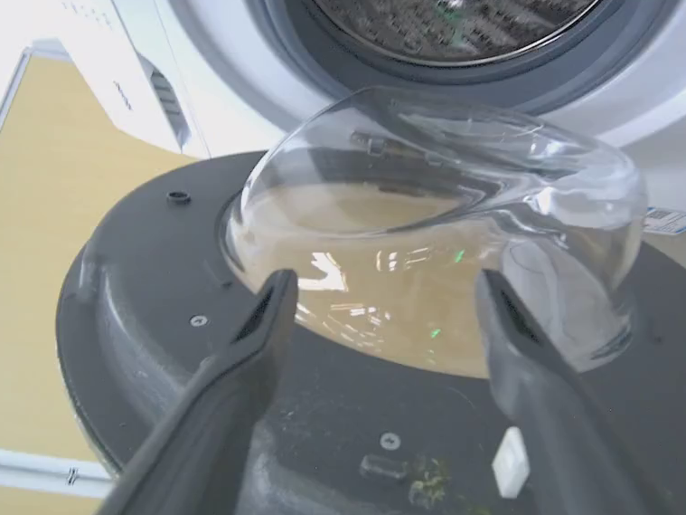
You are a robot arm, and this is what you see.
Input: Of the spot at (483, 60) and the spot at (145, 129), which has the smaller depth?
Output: spot at (483, 60)
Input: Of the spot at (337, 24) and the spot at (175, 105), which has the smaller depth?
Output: spot at (337, 24)
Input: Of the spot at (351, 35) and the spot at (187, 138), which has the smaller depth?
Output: spot at (351, 35)
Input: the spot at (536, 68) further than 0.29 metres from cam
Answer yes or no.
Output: yes
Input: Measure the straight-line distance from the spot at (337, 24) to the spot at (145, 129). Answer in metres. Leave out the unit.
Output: 0.265
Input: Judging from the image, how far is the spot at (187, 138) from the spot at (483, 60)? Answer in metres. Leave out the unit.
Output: 0.343
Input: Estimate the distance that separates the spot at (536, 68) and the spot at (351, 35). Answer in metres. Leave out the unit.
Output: 0.176
